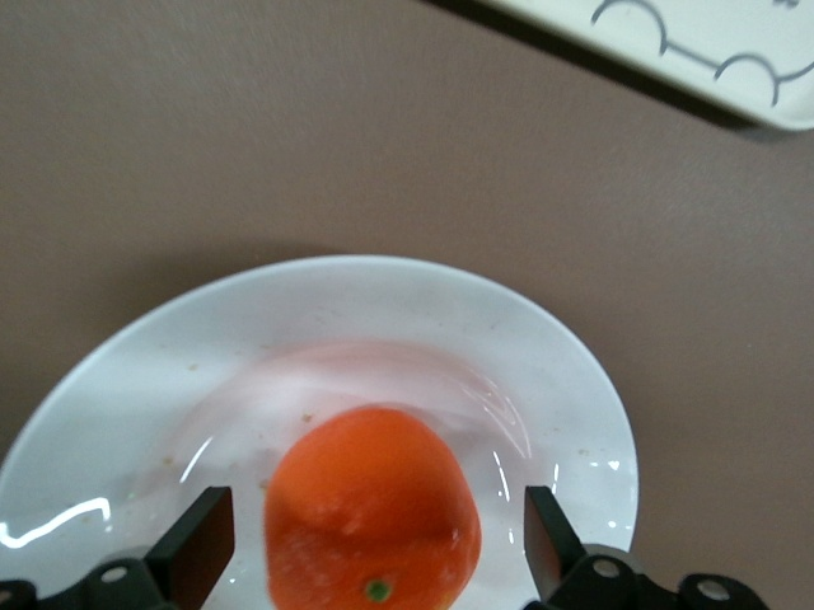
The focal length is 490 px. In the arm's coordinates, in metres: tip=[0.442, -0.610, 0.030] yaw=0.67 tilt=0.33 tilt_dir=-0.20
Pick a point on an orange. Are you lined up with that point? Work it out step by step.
Orange: pixel (374, 508)
Going straight down, the gripper lands at: (380, 496)
Error right in the image ≈ -0.003 m
Error up in the image ≈ 0.009 m (measured in the arm's xy plane; from this camera angle, the point appears below the landing spot)
Image right, in the arm's axes = (cos(yaw), sin(yaw)) = (cos(0.67), sin(0.67)) = (0.784, 0.621)
Image up, in the arm's axes = (-sin(yaw), cos(yaw)) = (-0.621, 0.784)
Move = error right · image right + error up · image up = -0.003 · (0.784, 0.621) + 0.009 · (-0.621, 0.784) = (-0.008, 0.005) m
Target = tip + move = (0.442, -0.610) + (-0.008, 0.005) = (0.434, -0.605) m
Distance to move = √((-0.008)² + 0.005²) = 0.009 m
Lined up (within 0.02 m)? 0.009 < 0.02, so yes
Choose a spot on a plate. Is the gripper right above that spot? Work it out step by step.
Plate: pixel (382, 305)
Going straight down, the gripper lands at: (380, 496)
Error right in the image ≈ 0.007 m
Error up in the image ≈ 0.060 m
Image right, in the arm's axes = (cos(yaw), sin(yaw)) = (cos(0.67), sin(0.67)) = (0.784, 0.621)
Image up, in the arm's axes = (-sin(yaw), cos(yaw)) = (-0.621, 0.784)
Move = error right · image right + error up · image up = 0.007 · (0.784, 0.621) + 0.060 · (-0.621, 0.784) = (-0.032, 0.051) m
Target = tip + move = (0.442, -0.610) + (-0.032, 0.051) = (0.410, -0.559) m
Distance to move = √((-0.032)² + 0.051²) = 0.060 m
Lined up (within 0.02 m)? 0.060 ≥ 0.02, so no
